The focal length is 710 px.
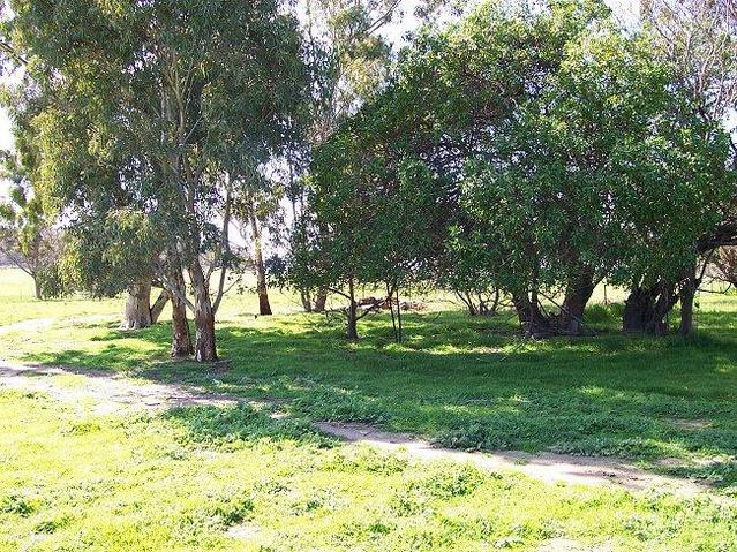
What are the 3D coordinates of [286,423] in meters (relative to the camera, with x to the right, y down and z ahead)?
(-1.30, 2.34, 11.21)

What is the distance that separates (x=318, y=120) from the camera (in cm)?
2720

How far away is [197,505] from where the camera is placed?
7.42 meters

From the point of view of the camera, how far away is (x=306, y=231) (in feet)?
67.8

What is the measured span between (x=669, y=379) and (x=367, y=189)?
340 inches

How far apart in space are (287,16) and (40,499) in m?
14.5

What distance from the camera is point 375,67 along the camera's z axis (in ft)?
97.0

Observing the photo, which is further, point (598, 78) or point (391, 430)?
point (598, 78)

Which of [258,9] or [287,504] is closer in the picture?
[287,504]

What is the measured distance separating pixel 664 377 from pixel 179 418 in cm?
1037

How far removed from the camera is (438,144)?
1825 cm

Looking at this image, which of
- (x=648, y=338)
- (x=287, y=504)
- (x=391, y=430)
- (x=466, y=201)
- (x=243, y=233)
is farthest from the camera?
(x=243, y=233)

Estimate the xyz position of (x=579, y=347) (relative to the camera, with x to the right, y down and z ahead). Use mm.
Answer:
(5941, 2013, 19875)

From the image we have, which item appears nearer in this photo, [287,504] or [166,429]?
[287,504]

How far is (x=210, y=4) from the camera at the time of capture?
1641 cm

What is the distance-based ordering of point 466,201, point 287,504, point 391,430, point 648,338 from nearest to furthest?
point 287,504
point 391,430
point 466,201
point 648,338

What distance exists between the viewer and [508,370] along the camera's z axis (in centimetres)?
1703

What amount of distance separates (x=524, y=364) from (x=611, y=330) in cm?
718

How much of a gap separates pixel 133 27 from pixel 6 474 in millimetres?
11969

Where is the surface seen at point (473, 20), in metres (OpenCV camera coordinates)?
(2.68, -6.53, 18.00)

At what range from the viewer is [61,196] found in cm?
1850

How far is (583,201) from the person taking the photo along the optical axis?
14.8 metres

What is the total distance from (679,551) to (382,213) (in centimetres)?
1232
